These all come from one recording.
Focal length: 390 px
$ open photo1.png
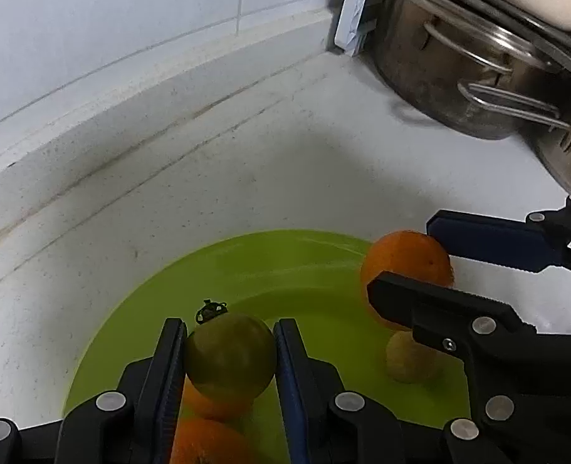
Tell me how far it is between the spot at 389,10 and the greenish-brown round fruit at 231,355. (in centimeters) 33.5 cm
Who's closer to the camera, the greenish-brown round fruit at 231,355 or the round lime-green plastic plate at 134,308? The greenish-brown round fruit
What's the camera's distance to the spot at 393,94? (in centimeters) 35.0 cm
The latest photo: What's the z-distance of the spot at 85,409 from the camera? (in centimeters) 6.6 cm
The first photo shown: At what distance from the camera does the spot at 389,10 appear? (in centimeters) 30.7 cm
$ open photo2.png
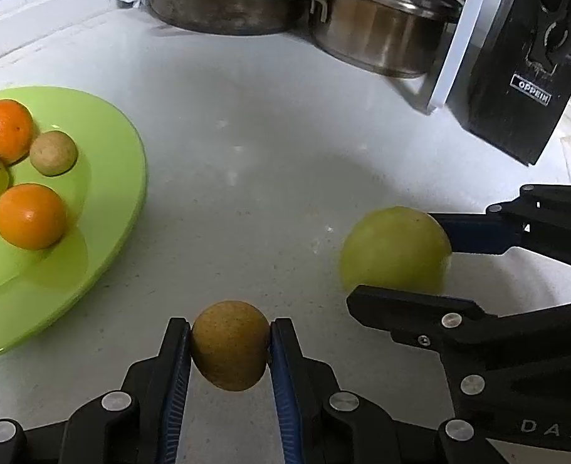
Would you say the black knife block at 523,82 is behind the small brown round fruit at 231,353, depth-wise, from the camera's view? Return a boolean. True
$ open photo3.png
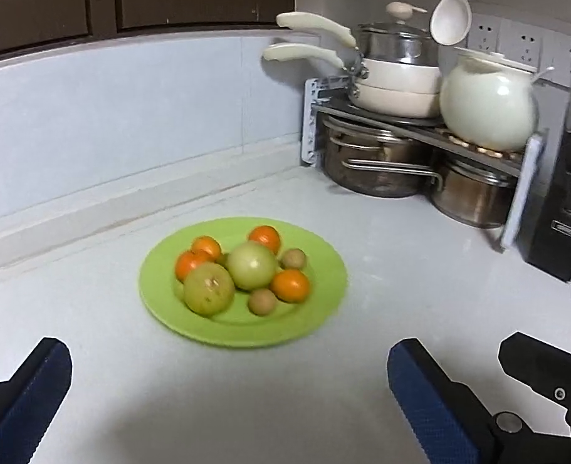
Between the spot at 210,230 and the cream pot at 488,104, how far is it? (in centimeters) 40.1 cm
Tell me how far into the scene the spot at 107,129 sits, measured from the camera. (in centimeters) 45.3 cm
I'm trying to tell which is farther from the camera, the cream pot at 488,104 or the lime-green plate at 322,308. The cream pot
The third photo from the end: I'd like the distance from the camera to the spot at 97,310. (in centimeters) 18.0 cm
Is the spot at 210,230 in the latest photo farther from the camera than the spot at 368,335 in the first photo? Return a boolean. True
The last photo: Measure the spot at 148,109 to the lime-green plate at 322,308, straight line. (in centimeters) 34.8 cm
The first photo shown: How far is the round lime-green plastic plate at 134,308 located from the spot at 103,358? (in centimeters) 2.8 cm
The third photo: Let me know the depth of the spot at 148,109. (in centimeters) 48.4 cm
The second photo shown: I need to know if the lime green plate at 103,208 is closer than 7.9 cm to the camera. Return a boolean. False
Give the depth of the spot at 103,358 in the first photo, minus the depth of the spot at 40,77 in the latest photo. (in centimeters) -21.2 cm
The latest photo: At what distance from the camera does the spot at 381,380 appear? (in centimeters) 31.0 cm
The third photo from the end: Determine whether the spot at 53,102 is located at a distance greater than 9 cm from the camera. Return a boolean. True
